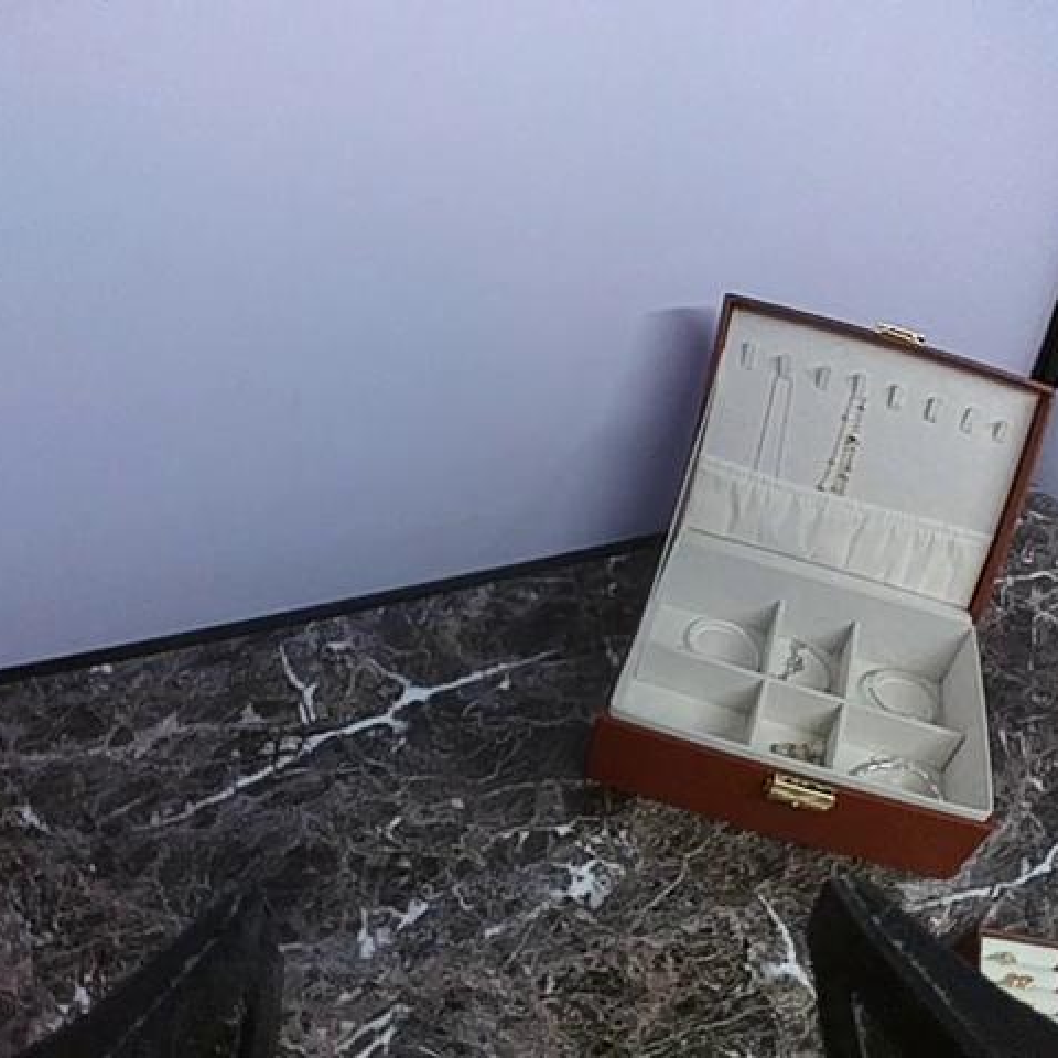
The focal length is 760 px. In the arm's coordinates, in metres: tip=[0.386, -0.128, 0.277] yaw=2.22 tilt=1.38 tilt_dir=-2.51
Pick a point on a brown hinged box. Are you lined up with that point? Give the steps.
Brown hinged box: at (801, 688)
Spot straight below the gripper: below the picture
Gap right in the picture ≈ 0.179 m
Gap up in the picture ≈ 0.259 m
Picture right, in the arm's axes = (cos(yaw), sin(yaw)) = (cos(2.22), sin(2.22)) = (-0.605, 0.797)
Picture up, in the arm's axes = (-sin(yaw), cos(yaw)) = (-0.797, -0.605)
Move = gap right × picture right + gap up × picture up = 0.179 × (-0.605, 0.797) + 0.259 × (-0.797, -0.605) = (-0.315, -0.014) m
Target = tip + move = (0.386, -0.128) + (-0.315, -0.014) = (0.071, -0.142) m
Distance to move = √((-0.315)² + (-0.014)²) = 0.315 m
Lined up (within 0.02 m)? 0.315 ≥ 0.02, so no
